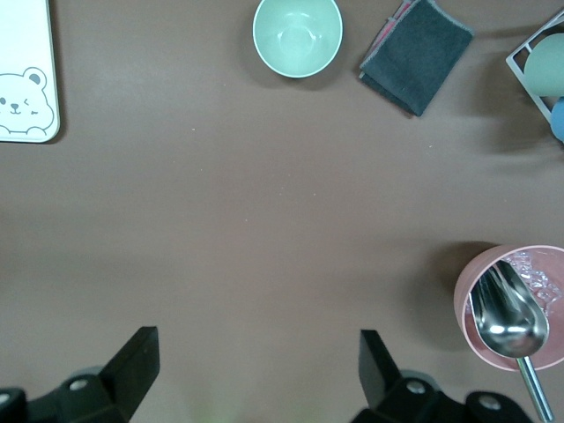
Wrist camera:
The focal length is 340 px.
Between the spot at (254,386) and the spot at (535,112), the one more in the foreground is the spot at (535,112).
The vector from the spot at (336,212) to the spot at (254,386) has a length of 352 millimetres.
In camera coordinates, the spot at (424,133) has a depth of 531 millimetres.
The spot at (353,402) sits 624 millimetres from the camera.
